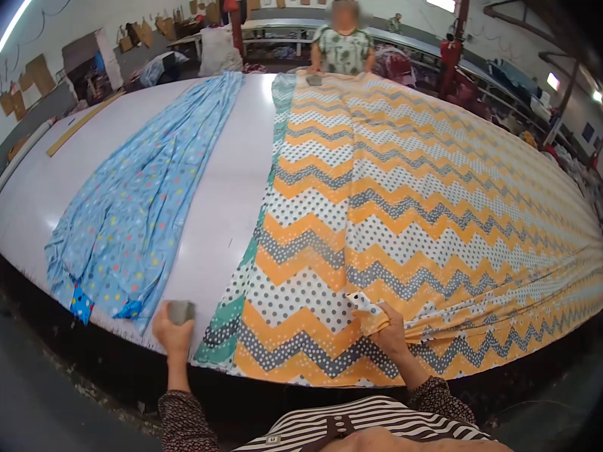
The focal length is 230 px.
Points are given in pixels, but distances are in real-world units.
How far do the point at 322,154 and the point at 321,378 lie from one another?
76.8 centimetres

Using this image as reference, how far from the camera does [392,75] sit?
2517 millimetres

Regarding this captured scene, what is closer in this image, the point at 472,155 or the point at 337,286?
the point at 337,286

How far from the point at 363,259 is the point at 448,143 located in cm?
96.7

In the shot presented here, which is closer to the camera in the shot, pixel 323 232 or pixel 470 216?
pixel 323 232

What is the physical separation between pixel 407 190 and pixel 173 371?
0.910 m

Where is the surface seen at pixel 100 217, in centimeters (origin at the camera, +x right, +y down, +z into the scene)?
(-79.7, -4.6, 66.7)

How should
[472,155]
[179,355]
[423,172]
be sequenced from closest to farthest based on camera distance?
[179,355] < [423,172] < [472,155]

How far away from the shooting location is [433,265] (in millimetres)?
617

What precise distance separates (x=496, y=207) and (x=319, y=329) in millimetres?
990

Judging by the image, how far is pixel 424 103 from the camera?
1.182 metres

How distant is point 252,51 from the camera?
13.033 ft

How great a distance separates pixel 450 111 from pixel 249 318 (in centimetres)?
172.9

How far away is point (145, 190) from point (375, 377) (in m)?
0.998

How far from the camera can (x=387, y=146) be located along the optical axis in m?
0.951

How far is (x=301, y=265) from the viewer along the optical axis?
614 millimetres

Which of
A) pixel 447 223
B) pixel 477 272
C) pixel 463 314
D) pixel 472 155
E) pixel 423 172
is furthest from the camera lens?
pixel 472 155

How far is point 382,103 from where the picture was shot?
1.131 metres

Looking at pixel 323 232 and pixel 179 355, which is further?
pixel 323 232

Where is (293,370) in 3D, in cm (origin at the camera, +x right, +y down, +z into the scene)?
(-1.2, 33.4, 46.2)

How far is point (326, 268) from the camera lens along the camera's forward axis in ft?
2.015

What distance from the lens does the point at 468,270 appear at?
61.6 cm

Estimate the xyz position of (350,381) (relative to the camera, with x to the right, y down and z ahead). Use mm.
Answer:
(123, 360, 445)
